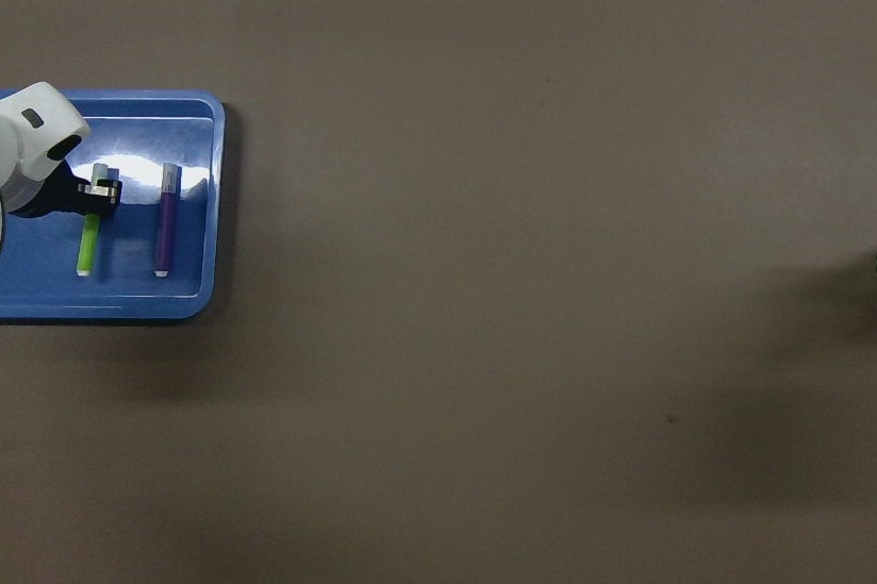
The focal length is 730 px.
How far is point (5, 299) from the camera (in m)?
0.850
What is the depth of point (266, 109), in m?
0.894
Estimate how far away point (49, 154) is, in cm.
67.2
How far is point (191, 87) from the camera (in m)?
0.886
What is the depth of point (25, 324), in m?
0.852
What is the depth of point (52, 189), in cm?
71.3
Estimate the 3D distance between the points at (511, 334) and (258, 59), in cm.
45.9
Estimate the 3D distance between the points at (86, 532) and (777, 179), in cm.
89.7
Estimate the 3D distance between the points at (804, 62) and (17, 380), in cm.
101.9
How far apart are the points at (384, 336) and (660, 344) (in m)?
0.325
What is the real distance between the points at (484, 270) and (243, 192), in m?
0.307
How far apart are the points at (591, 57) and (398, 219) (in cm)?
31.3
